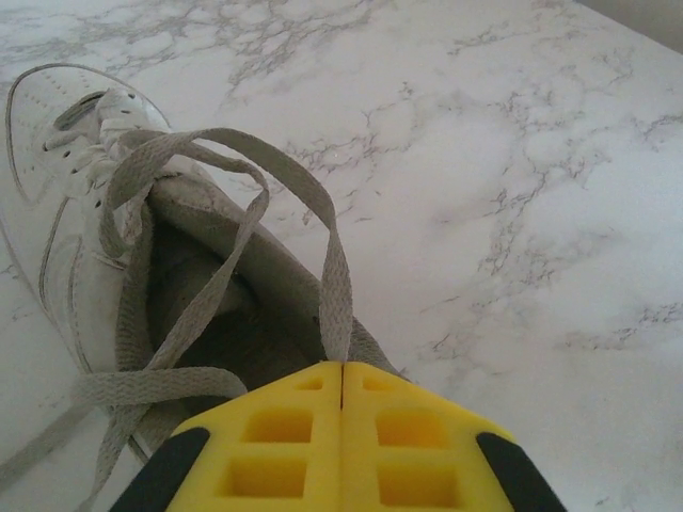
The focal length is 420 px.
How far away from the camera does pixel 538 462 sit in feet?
0.63

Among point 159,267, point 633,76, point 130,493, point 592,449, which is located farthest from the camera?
point 633,76

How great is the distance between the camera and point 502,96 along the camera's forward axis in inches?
13.40

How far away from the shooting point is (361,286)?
0.23 meters

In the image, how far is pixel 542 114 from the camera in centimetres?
33.3

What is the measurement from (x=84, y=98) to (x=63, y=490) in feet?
0.55

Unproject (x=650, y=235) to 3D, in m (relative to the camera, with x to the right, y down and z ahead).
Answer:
(0.207, -0.013, 0.276)

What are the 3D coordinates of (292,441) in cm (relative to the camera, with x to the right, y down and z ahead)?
(-0.8, 3.3, 7.3)

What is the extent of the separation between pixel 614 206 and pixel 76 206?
319 millimetres

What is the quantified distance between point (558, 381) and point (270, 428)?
0.19 m

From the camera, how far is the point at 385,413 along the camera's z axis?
0.233ft

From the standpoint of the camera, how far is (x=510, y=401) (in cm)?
20.6

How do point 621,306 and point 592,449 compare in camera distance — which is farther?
point 621,306

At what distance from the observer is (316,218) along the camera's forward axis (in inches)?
9.97

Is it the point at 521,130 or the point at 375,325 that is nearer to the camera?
the point at 375,325

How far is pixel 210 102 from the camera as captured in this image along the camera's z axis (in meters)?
0.30

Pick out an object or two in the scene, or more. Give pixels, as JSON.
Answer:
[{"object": "shoe", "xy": [96, 213]}]

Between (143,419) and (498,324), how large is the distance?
0.18 m
